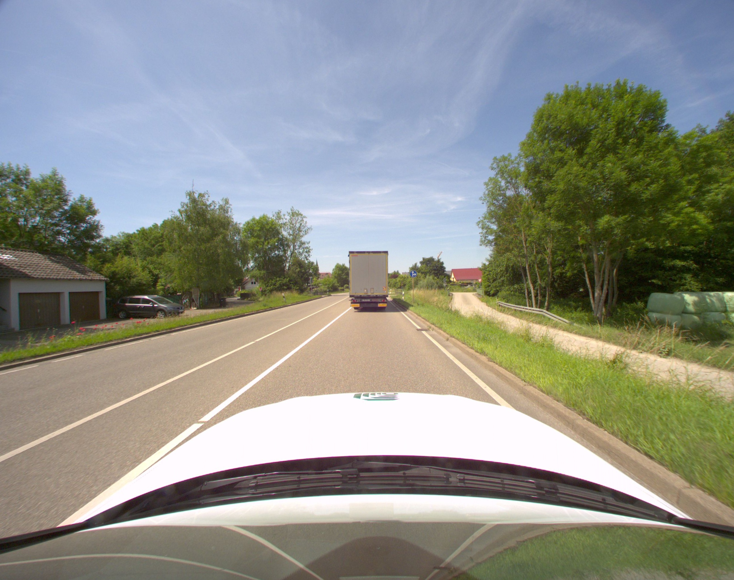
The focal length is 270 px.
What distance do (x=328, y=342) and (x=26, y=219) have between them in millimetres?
26507

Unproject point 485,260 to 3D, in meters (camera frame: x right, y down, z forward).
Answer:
(15.62, -3.78, 37.79)

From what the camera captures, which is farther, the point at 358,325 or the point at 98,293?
the point at 98,293

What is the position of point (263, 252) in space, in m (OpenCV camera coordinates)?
(-17.69, -5.84, 44.74)

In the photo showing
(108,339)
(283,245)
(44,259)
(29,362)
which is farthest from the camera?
(283,245)

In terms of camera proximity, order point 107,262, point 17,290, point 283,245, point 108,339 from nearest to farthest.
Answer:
point 108,339, point 17,290, point 107,262, point 283,245

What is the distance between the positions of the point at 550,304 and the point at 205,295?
36.0 metres

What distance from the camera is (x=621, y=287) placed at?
2667 centimetres

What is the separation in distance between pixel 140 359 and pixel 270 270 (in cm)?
4913

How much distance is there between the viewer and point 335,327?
11.1 m

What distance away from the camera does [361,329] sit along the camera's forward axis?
10270 mm

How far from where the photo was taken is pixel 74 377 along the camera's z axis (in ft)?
16.3

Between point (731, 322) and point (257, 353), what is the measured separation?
84.8ft

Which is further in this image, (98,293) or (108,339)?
(98,293)

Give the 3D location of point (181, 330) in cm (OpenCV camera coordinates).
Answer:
(-754, 164, 1084)

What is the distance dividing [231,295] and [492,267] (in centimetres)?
5861

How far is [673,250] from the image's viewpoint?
22.7 m

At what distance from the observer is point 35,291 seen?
53.7 ft

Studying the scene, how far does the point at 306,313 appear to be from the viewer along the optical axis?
57.7ft

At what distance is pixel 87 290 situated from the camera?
1954cm

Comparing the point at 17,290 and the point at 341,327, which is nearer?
the point at 341,327

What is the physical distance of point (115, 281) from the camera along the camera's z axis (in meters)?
21.7

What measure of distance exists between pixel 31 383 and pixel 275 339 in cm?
475
